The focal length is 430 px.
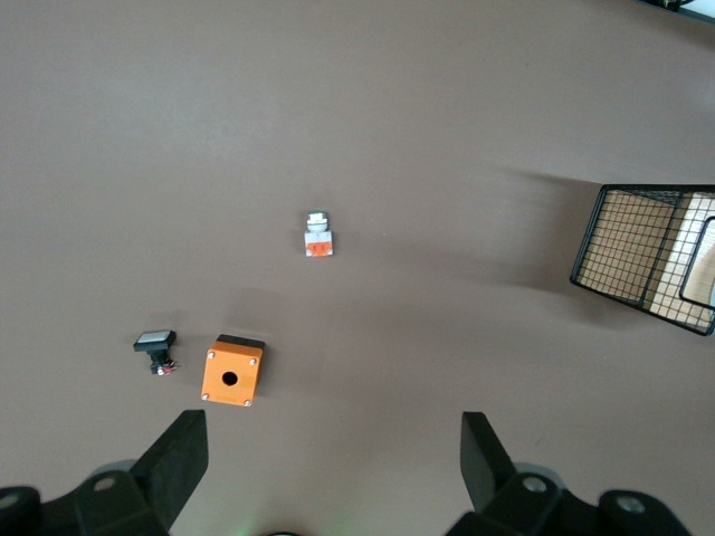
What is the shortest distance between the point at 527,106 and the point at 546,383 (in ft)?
1.447

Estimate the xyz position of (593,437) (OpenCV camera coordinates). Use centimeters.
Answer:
(40.4, 28.6, 74.6)

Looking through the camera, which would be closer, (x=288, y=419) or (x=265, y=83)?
(x=265, y=83)

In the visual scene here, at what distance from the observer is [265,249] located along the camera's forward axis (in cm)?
63.8

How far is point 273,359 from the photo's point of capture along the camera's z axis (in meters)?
0.674

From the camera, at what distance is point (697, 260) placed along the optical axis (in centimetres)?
52.2

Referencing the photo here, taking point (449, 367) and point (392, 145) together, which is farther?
point (449, 367)

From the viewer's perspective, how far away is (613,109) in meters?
0.634

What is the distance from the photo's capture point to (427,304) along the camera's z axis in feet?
2.211

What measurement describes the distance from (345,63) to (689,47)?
50.0 cm

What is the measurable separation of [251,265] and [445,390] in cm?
36.7

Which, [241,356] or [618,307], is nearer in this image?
[241,356]

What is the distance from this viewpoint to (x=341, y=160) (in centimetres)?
62.0

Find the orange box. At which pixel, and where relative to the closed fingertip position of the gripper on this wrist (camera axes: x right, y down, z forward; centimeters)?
[232, 373], offset (-17.2, 8.1, 44.9)

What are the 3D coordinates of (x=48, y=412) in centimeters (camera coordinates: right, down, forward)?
(-48.3, 21.6, 66.3)

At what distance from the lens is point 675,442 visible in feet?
2.498

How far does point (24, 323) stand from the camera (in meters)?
0.633

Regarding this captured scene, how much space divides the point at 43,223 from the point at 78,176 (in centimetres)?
8.6
